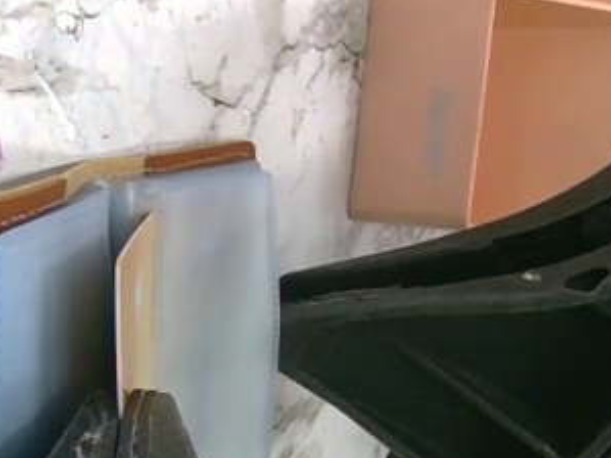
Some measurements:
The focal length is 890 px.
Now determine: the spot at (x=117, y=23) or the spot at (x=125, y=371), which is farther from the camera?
That would be the spot at (x=117, y=23).
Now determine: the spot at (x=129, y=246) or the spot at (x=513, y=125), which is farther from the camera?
That would be the spot at (x=513, y=125).
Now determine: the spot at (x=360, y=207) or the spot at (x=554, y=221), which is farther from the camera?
That would be the spot at (x=360, y=207).
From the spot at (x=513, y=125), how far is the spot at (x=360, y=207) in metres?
The distance is about 0.077 m.
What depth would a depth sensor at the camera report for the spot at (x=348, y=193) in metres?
Roughly 0.325 m.
